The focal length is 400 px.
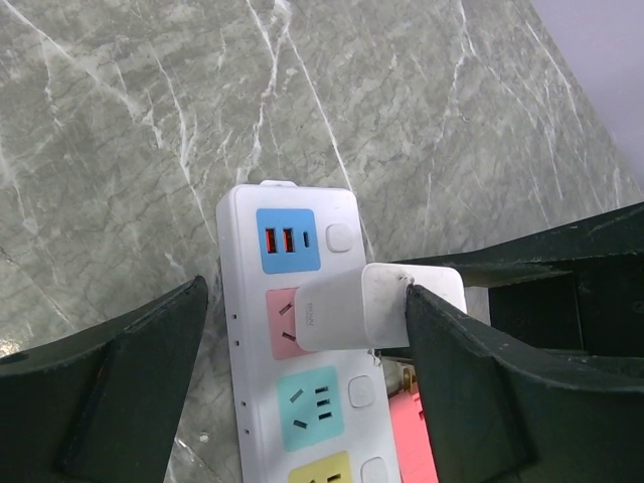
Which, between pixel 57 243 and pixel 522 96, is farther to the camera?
pixel 522 96

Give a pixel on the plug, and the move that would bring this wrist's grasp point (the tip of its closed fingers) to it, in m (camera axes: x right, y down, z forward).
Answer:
(373, 306), offset (0.026, 0.005, -0.004)

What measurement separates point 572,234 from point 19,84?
260 millimetres

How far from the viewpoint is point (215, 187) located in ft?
0.74

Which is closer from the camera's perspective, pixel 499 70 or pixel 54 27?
pixel 54 27

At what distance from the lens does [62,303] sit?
0.18m

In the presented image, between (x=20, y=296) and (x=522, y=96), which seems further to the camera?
(x=522, y=96)

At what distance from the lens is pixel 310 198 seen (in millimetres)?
218

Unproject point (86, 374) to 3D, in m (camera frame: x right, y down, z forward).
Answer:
(-0.044, 0.025, 0.074)

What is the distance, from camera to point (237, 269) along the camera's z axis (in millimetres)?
190

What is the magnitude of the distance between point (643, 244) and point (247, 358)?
16.9 centimetres

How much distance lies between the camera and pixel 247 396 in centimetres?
18.2

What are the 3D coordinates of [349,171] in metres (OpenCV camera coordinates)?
(0.020, -0.051, 0.278)

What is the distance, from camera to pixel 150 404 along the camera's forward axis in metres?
0.10

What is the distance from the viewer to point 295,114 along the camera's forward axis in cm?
26.5

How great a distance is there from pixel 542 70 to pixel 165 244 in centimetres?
48.2

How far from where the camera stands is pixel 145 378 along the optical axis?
9.8cm

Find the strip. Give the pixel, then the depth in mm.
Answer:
(302, 424), 189 mm

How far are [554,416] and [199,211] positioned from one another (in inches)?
7.69
